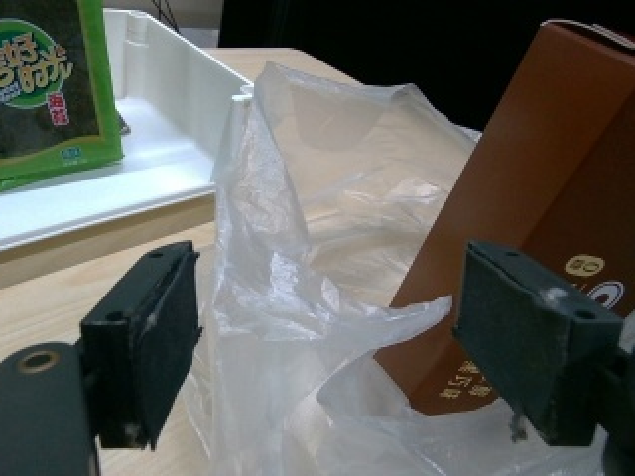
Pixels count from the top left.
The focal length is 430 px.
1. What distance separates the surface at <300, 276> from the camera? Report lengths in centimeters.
Roughly 16.7 cm.
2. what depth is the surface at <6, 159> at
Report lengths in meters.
Roughly 0.265 m.
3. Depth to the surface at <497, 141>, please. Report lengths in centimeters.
Roughly 14.8 cm.
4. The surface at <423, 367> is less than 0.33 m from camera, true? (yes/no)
Yes.
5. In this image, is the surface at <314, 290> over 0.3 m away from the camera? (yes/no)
No.
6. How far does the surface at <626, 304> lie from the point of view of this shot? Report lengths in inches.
Roughly 5.8 in.
